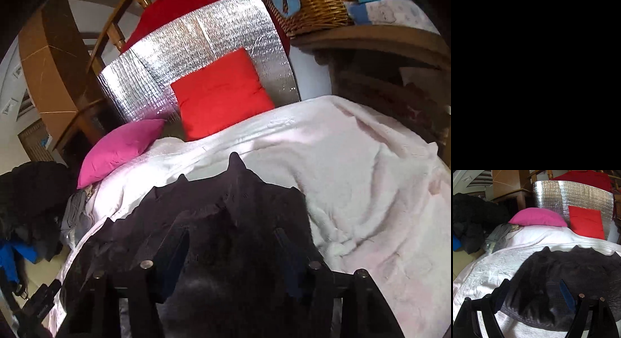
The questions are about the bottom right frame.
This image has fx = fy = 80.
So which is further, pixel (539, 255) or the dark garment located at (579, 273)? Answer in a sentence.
For pixel (539, 255) versus the dark garment located at (579, 273), the deeper object is pixel (539, 255).

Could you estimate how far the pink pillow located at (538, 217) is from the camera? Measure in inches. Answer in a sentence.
The estimated depth of the pink pillow located at (538, 217) from the camera is 18.9 inches.

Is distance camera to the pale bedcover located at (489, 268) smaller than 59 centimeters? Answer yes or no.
Yes.

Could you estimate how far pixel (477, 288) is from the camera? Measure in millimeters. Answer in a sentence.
The depth of pixel (477, 288) is 230 millimeters.

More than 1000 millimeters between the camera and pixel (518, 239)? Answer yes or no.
No.

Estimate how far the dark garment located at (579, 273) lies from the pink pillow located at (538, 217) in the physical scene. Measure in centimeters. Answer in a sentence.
Measured point to point, the pink pillow located at (538, 217) and the dark garment located at (579, 273) are 42.5 centimeters apart.

